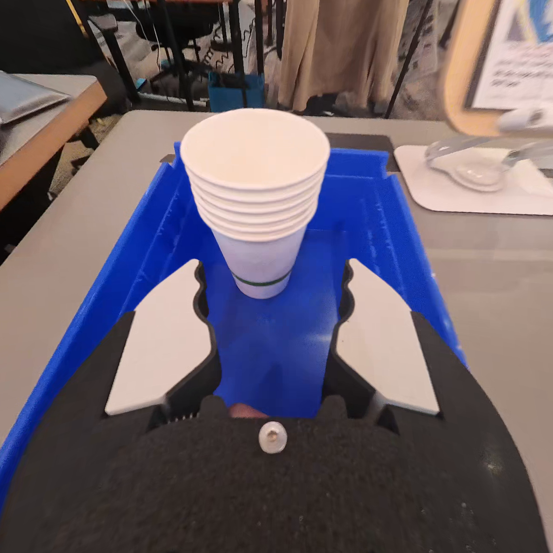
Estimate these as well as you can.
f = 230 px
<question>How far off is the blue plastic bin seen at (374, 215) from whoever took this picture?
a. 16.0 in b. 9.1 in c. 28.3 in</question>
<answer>b</answer>
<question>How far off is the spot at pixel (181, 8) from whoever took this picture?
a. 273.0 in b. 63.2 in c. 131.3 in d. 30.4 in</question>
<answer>b</answer>
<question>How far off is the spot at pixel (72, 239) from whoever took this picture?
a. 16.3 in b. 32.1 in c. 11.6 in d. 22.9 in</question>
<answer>c</answer>
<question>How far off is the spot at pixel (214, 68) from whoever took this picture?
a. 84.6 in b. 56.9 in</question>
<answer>a</answer>
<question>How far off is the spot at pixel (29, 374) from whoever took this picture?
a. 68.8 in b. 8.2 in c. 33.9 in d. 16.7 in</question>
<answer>b</answer>
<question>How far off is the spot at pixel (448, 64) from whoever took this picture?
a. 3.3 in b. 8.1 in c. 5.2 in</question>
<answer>b</answer>
